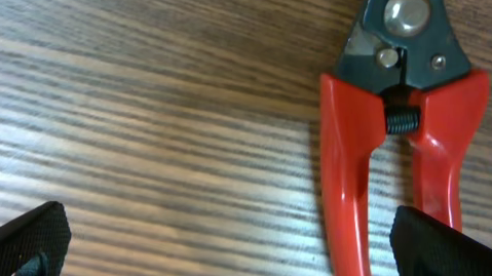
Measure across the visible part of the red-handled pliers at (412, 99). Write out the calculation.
True size ≈ 5.1 cm
Edges: (322, 99), (487, 99)
Size in the image = 487 - 322 = 165 px
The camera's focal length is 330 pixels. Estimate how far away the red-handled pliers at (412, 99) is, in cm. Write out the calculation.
Distance from the camera = focal length * true size / size in the image = 330 * 5.1 / 165 = 10.2 cm
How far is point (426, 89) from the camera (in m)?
0.103
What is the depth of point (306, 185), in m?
0.127
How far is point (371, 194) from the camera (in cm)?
12.8
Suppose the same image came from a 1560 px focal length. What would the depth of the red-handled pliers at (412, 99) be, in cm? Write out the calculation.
Distance from the camera = focal length * true size / size in the image = 1560 * 5.1 / 165 = 48.2 cm
